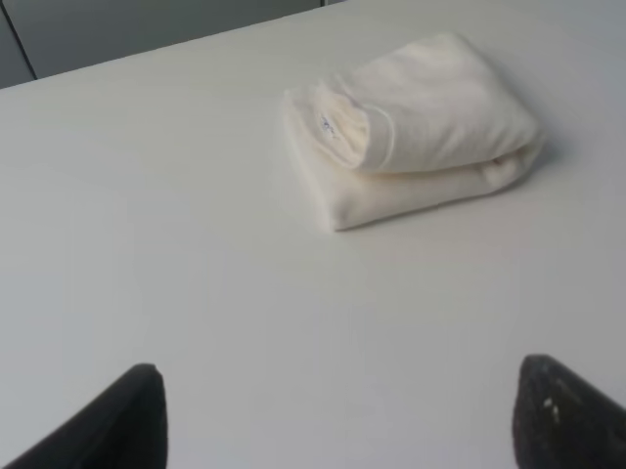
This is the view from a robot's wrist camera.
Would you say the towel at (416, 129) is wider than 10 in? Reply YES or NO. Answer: NO
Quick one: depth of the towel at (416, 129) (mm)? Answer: 448
